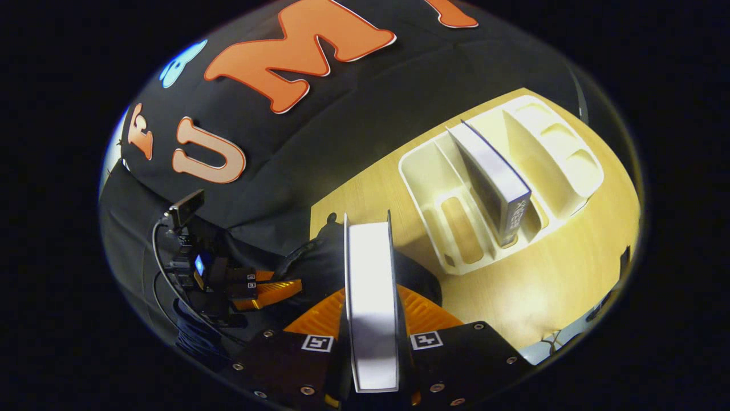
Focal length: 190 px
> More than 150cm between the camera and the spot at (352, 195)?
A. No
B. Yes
A
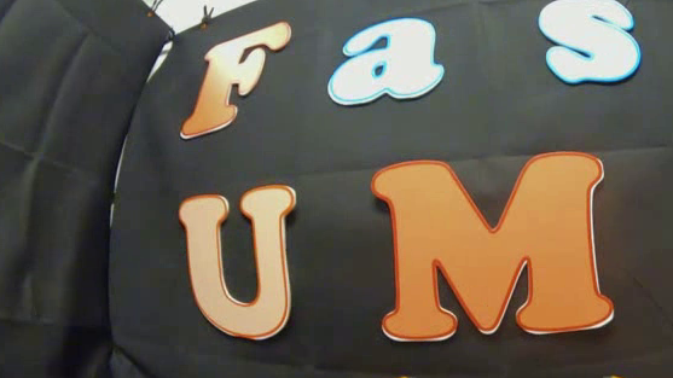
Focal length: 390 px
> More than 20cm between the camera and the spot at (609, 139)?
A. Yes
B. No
A
